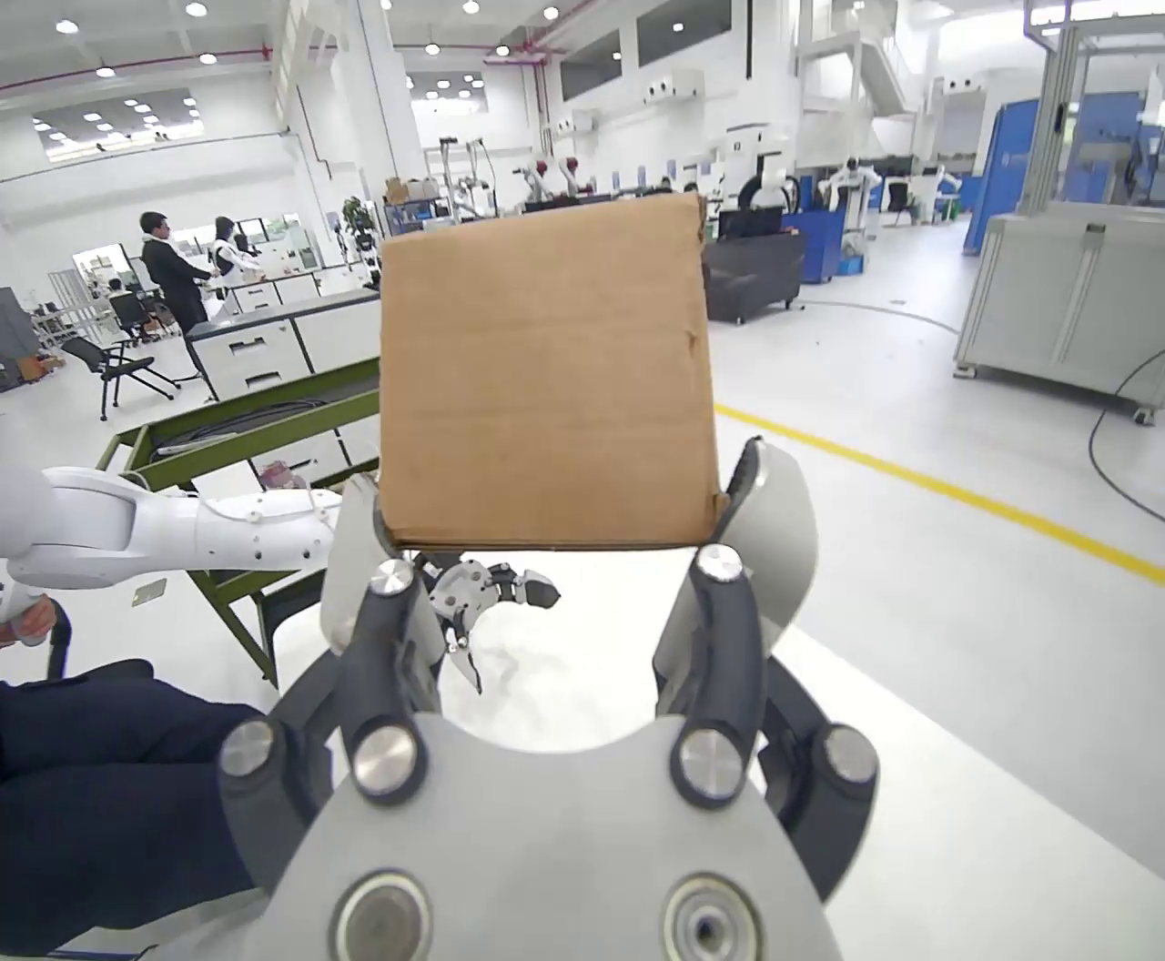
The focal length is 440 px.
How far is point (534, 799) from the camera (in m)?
0.053
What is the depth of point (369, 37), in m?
4.573
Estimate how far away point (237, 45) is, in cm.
485.2
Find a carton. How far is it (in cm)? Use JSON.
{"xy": [541, 372], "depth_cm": 9.9}
